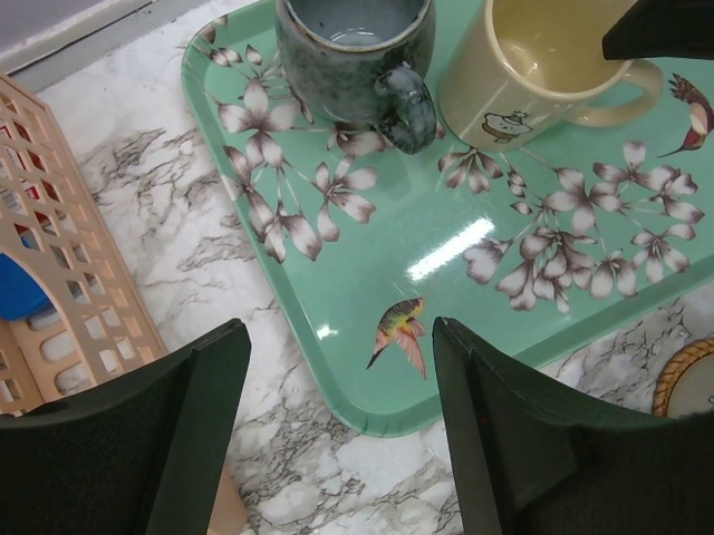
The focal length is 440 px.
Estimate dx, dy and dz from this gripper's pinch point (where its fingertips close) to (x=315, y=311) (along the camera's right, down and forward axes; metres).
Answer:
(-0.024, 0.007, 0.144)

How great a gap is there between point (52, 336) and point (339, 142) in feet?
0.761

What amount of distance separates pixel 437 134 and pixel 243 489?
274 mm

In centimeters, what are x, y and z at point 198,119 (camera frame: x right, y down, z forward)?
(-11.0, -10.4, 29.4)

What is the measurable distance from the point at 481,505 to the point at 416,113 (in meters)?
0.193

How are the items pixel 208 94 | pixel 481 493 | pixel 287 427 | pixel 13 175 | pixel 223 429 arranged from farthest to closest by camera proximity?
pixel 208 94
pixel 287 427
pixel 13 175
pixel 223 429
pixel 481 493

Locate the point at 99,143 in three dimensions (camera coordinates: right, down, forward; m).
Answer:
(-0.185, -0.092, 0.307)

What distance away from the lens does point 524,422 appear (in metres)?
0.070

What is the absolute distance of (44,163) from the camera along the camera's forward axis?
0.263 metres

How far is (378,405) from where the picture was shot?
28.8cm

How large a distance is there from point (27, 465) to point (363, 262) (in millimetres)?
253

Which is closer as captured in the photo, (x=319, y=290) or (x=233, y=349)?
(x=233, y=349)

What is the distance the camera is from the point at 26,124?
266 millimetres

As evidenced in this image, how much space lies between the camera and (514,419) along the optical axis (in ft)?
0.244

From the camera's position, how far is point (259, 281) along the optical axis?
298 millimetres

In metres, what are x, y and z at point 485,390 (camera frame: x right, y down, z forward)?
(0.026, 0.025, 0.091)

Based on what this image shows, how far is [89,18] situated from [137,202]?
0.149 m

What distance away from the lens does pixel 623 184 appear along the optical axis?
0.309 metres

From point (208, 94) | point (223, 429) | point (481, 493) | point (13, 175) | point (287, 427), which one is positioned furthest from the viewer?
point (208, 94)

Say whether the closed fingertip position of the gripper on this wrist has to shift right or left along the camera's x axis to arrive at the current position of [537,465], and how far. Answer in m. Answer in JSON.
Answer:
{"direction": "right", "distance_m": 0.034}

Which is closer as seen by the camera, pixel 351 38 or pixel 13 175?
pixel 13 175

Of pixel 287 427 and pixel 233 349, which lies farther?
pixel 287 427

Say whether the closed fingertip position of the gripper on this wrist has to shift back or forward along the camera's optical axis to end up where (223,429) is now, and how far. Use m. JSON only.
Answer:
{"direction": "back", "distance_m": 0.027}

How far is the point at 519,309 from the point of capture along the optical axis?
0.976ft

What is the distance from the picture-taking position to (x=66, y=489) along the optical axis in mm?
58

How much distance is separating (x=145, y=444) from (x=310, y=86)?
225mm

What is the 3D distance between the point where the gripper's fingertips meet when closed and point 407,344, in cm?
15.1
